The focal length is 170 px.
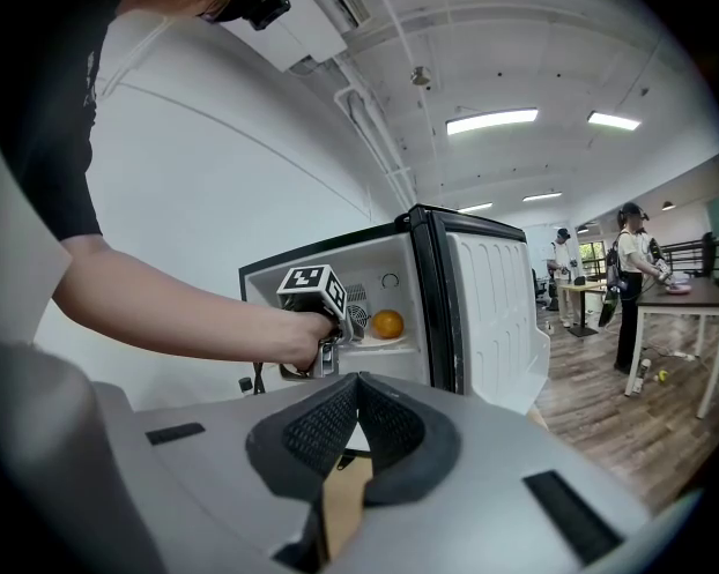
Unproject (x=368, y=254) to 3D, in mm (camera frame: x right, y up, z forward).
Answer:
(15, 57, 304)

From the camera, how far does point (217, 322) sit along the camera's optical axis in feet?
0.471

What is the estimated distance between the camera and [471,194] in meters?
3.568

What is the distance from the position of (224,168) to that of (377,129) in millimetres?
1522

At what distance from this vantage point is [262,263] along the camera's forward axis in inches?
13.47

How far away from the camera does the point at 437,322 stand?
20.6cm

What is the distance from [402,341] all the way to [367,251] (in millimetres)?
184

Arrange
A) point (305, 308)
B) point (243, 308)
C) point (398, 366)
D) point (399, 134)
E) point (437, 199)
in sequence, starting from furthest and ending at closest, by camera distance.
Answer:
point (437, 199) → point (399, 134) → point (398, 366) → point (305, 308) → point (243, 308)

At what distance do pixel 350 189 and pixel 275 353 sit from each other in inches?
77.61

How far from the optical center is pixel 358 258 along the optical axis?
324 millimetres

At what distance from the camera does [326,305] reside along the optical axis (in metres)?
0.232

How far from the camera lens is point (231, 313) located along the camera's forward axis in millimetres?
156

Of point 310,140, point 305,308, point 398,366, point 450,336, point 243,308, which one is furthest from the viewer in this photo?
point 310,140

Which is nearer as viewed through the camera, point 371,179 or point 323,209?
point 323,209

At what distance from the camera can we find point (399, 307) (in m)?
0.448

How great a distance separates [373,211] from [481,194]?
3.263 metres

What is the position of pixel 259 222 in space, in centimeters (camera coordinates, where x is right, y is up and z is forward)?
(-49.5, 31.9, 76.7)

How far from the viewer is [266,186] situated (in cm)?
81.3

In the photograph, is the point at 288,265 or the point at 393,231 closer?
the point at 393,231

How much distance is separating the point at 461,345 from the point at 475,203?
4.789m

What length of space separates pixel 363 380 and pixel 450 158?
3.988 meters

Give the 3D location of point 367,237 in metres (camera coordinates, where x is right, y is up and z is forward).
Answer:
(0.012, 0.080, 0.273)

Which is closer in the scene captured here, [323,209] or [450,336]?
[450,336]
